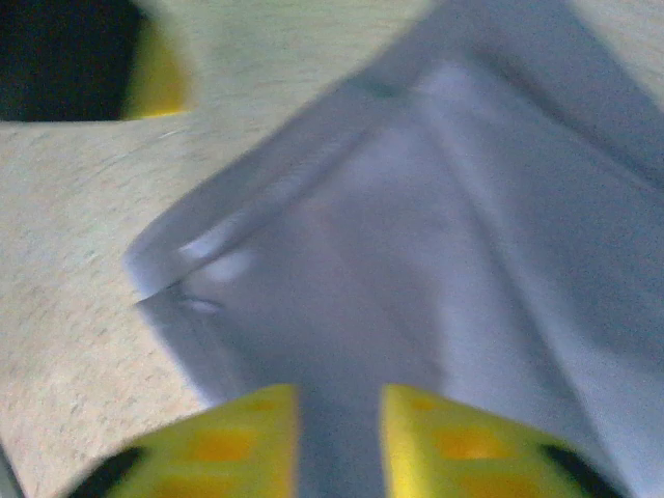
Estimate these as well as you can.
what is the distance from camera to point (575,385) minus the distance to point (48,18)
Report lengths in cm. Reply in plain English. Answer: Approximately 3.8 centimeters.
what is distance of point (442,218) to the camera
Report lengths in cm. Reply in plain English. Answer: It's about 16.5 centimeters away.
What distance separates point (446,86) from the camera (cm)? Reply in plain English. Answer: About 19.0 centimeters.
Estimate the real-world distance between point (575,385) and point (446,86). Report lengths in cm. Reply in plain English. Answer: I get 13.8 centimeters.
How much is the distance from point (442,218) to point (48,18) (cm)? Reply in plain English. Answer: Approximately 14.2 centimeters.
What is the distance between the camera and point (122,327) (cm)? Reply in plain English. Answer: Looks like 25.0 centimeters.
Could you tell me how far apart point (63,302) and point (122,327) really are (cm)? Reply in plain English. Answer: It's about 5.4 centimeters.
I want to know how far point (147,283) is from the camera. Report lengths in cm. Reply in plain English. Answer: Around 23.7 centimeters.
